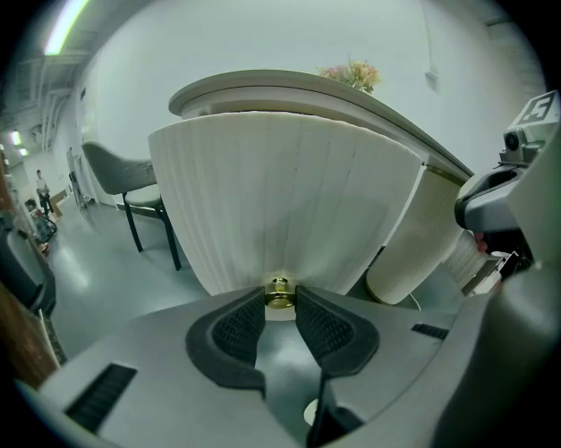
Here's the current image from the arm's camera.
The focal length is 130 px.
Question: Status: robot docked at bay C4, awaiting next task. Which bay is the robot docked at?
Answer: Bay C4

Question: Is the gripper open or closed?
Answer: Partly open

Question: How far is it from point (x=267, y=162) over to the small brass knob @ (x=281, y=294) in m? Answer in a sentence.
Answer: My estimate is 0.094 m.

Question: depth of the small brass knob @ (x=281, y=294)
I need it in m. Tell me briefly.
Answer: Somewhere near 0.098 m.

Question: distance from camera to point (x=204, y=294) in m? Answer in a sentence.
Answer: It's roughly 0.634 m from the lens.

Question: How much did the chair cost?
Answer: Can't tell from the photo

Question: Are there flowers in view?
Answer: Yes

